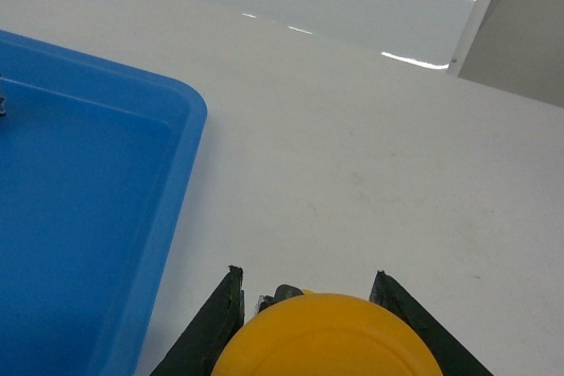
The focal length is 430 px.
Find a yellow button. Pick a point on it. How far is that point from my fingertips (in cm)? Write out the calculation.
Where the fingertips would meet: at (307, 287), depth ≈ 10.1 cm
Yellow button: at (323, 363), depth ≈ 6.3 cm
Forward = object depth − fingertip depth = 6.3 − 10.1 = -3.8 cm
Right of the fingertips ≈ -0.1 cm
Down from the fingertips ≈ 0.3 cm
Distance = √(forward² + right² + down²) = √((-3.8)² + (-0.1)² + 0.3²) = 3.8 cm
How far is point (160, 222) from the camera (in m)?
0.251
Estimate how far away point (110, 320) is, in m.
0.230
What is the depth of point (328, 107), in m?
0.438
